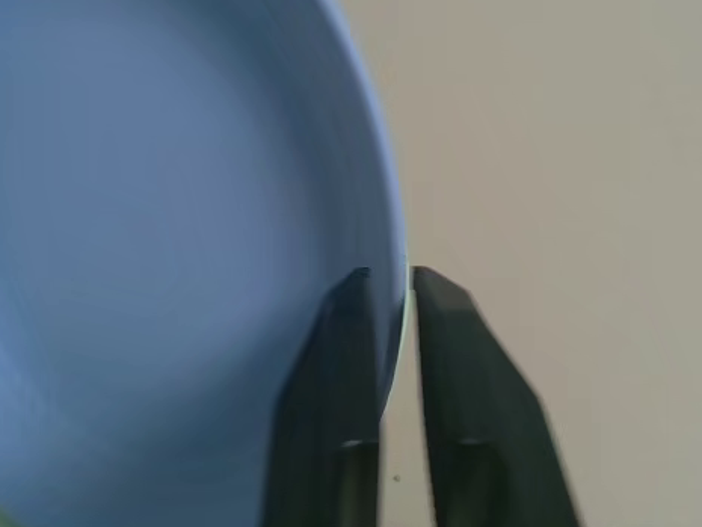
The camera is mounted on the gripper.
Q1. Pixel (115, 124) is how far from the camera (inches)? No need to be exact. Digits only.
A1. 6

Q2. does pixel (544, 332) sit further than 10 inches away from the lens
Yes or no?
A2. No

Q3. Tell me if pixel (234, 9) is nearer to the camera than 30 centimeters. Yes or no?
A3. Yes

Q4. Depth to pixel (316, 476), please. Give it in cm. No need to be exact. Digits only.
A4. 8

